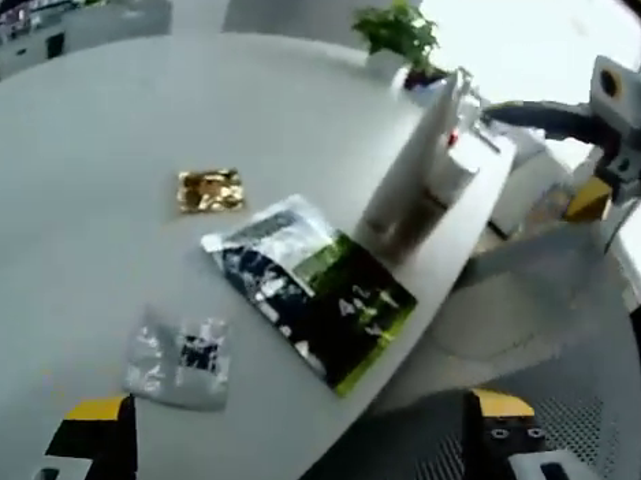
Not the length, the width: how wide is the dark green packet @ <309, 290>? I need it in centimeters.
about 15.1 cm
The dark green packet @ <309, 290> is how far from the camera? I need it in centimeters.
about 22.0 cm
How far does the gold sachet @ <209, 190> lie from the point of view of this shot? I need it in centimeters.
about 26.1 cm
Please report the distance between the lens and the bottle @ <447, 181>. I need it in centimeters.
about 19.1 cm
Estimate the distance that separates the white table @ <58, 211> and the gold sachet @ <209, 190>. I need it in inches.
about 6.0 in
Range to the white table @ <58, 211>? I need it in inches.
about 8.0 in
